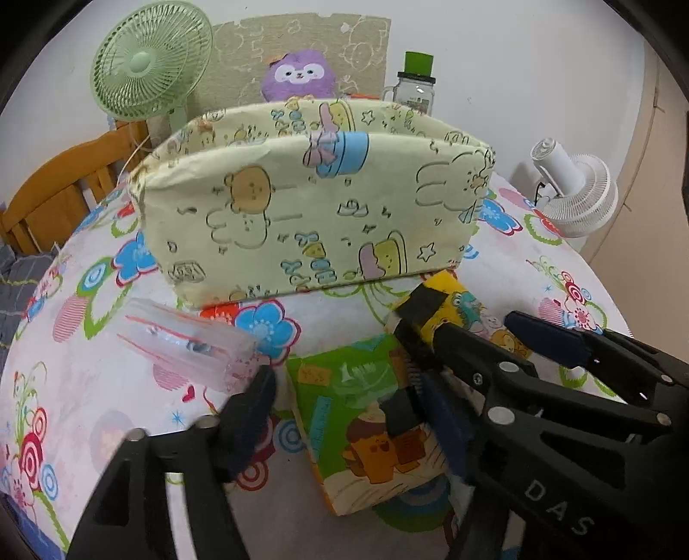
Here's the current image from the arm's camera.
Input: Which is the more distant of the purple plush toy at (299, 75) and point (316, 161)?
Output: The purple plush toy at (299, 75)
Input: Is the green tissue pack at (366, 431) more remote from the camera than point (458, 435)?
Output: Yes
Input: From the camera, how far is the pale yellow cartoon-print storage box at (310, 215)?
Output: 12.2 centimeters
Input: I want to know how far point (222, 385) is from the green tissue pack at (366, 431).
Output: 6.9 centimeters
Input: What is the distance between the pale yellow cartoon-print storage box at (310, 215) and the yellow cartoon tissue pack at (456, 310), measured point to point?
Output: 9.2 centimeters
Input: i need the depth for the yellow cartoon tissue pack at (456, 310)
Output: 13.6 centimeters
Input: What depth does the camera see point (263, 384) at?
Output: 9.7 centimeters
Input: Estimate the distance between the camera and point (222, 385).
Output: 10.8 centimeters
